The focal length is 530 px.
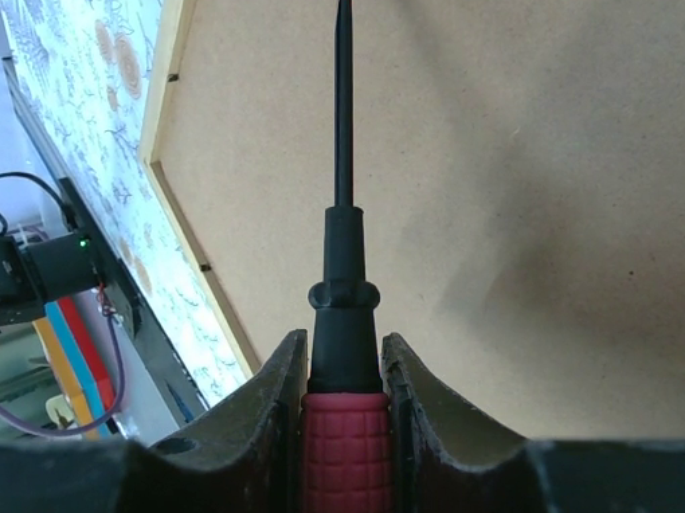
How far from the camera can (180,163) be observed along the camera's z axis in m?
0.291

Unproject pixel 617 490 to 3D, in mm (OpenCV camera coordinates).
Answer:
(17, 15, 31)

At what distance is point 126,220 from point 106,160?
0.053 metres

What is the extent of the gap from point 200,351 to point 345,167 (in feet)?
1.052

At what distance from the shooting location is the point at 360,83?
16.0 centimetres

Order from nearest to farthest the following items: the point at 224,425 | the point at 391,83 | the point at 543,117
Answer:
1. the point at 224,425
2. the point at 543,117
3. the point at 391,83

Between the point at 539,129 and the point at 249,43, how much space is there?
125mm

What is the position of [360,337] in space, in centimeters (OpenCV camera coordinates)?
(0.4, 1.8, 11.4)

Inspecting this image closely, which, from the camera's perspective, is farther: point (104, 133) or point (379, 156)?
point (104, 133)

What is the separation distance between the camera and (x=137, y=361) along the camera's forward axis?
611 mm

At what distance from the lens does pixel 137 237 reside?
0.449 m

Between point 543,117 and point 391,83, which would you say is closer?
point 543,117

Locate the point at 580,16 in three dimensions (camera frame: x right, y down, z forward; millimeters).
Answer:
(47, -47, 104)

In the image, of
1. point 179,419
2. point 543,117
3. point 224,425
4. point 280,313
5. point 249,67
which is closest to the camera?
point 224,425

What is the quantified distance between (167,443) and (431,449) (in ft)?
0.125

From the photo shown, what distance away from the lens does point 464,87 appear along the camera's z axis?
132mm

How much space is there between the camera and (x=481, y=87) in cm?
12.8

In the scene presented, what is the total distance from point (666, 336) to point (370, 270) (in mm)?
98

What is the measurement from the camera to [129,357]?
63.9cm

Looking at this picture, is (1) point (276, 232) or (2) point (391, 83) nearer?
(2) point (391, 83)

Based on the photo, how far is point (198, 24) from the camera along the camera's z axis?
22.5cm

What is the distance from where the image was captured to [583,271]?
121 mm
